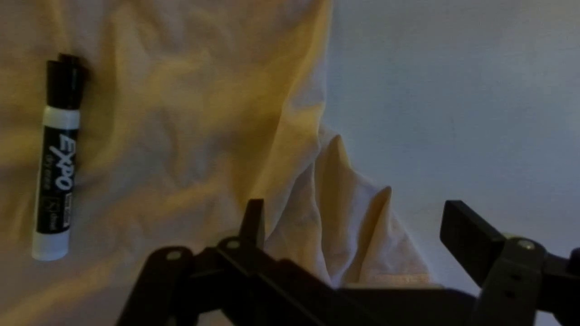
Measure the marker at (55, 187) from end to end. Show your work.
Physical span ~ 12.8 cm
Edges: (50, 260), (67, 54)
Span in the image = sqrt((67 - 50)**2 + (260 - 54)**2) = 207 px
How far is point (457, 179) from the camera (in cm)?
21.8
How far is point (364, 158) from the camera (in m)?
0.211
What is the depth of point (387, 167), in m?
0.213
